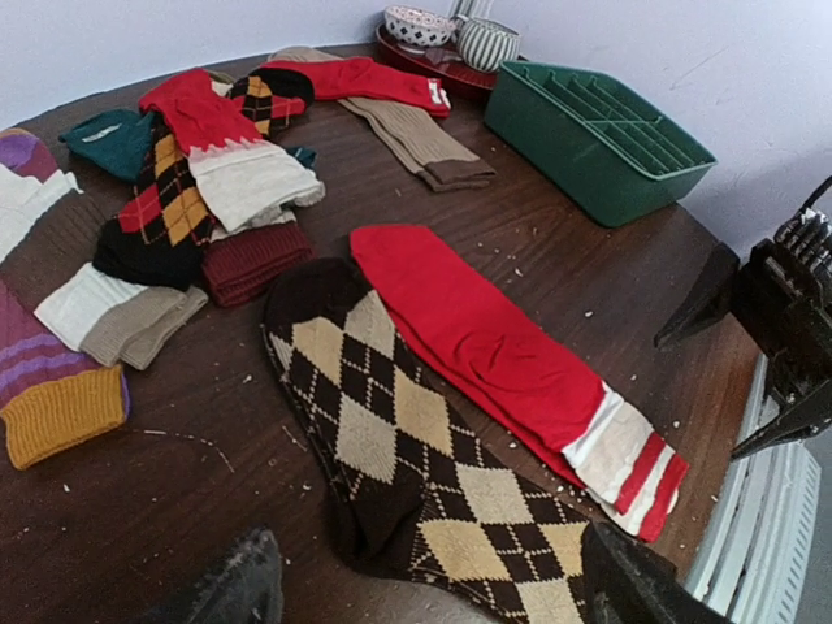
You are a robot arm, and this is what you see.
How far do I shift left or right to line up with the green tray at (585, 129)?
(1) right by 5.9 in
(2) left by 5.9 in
1
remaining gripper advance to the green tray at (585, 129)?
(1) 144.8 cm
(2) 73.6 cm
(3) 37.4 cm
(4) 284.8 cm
3
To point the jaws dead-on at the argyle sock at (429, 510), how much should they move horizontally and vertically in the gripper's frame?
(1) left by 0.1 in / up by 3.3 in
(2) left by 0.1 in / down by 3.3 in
2
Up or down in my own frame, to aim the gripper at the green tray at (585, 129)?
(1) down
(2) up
2
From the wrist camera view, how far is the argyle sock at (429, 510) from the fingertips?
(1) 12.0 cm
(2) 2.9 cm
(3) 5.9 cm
1
